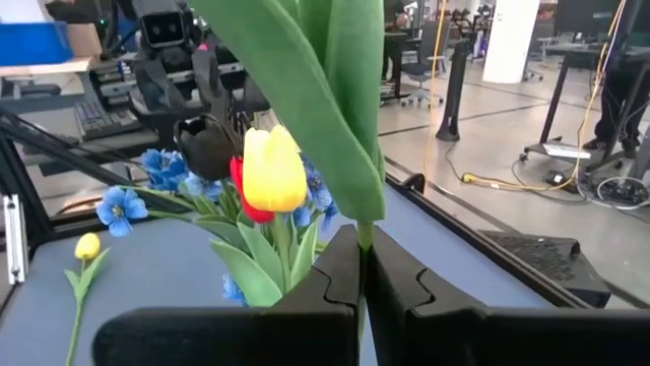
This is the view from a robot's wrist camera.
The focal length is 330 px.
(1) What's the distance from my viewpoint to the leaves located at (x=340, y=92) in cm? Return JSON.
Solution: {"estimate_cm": 8.0}
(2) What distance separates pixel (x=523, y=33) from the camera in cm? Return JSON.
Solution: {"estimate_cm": 491.3}
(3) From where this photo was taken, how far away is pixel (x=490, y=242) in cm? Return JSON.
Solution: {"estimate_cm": 59.6}
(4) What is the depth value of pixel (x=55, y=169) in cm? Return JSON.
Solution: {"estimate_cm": 86.0}
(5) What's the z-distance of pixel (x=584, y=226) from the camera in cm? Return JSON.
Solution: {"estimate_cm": 218.9}
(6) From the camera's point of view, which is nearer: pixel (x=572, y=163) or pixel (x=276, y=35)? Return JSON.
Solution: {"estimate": "pixel (x=276, y=35)"}
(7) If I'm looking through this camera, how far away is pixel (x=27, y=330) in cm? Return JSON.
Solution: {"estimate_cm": 44.8}
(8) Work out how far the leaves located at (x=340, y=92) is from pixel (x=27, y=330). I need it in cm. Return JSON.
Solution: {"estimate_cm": 59.7}
